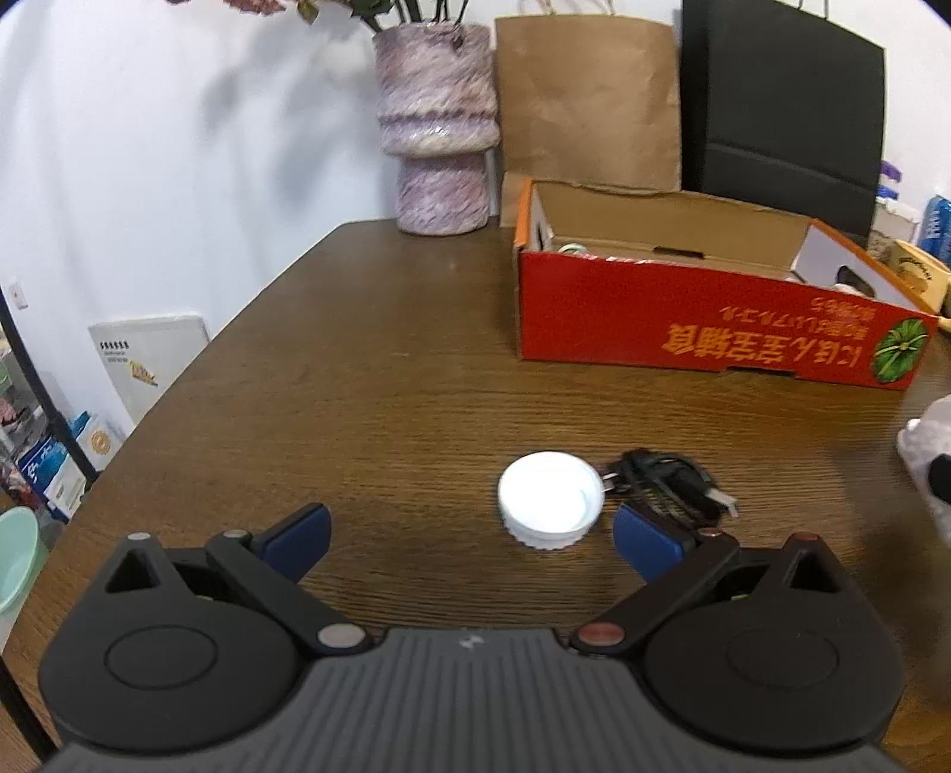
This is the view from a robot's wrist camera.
Cutting a taut straight cable from the camera to each object, which object, the white cap at [549, 499] or the purple vase, gets the shorter cable?
Answer: The white cap.
Which fits the blank to make this false, farther from or closer to: 'the white cap at [549, 499] is ___ the camera than the purple vase'?
Answer: Farther from.
Would the test x > width / 2 evaluate to true for the open red box at [707, 321]?
Answer: Yes.
Picture a shutter sliding up over the image from the bottom. Which gets covered first: the purple vase or the white cap at [549, 499]?
Answer: The white cap.
